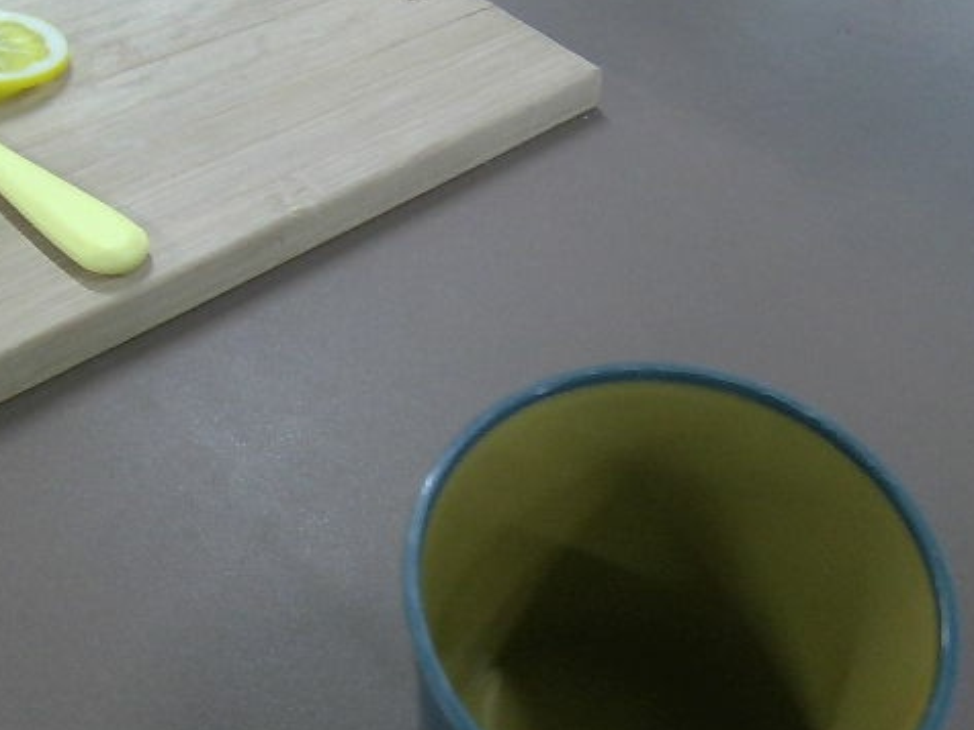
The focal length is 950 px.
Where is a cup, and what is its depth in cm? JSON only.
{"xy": [680, 604], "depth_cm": 20.6}
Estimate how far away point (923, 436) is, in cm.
28.8
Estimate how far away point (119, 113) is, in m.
0.34
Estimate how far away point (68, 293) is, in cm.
27.9
